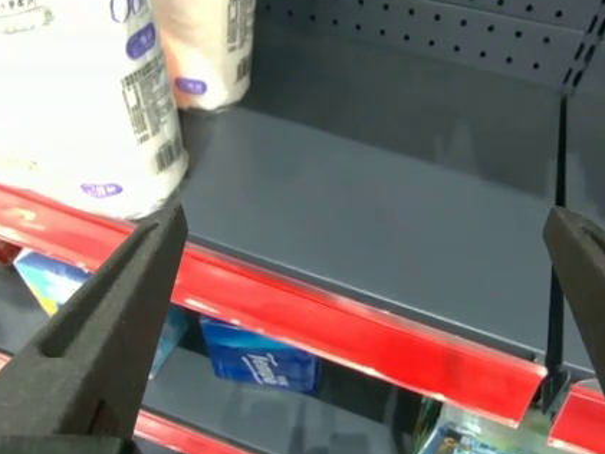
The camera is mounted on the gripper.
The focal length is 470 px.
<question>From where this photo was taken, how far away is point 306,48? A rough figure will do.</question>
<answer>0.47 m.</answer>
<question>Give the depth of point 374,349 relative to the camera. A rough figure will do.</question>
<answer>0.28 m.</answer>
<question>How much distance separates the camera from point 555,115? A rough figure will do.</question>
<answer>0.41 m.</answer>
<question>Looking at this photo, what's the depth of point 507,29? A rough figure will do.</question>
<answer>0.42 m.</answer>
